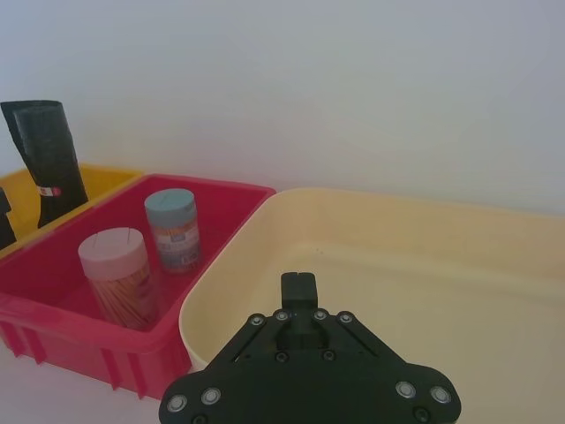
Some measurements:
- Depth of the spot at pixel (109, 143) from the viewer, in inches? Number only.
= 20.0
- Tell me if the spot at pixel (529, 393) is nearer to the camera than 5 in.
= no
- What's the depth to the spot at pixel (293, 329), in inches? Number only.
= 5.6
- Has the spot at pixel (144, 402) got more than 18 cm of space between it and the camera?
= yes
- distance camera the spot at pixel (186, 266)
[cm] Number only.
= 36.4
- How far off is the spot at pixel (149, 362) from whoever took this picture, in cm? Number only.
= 22.0
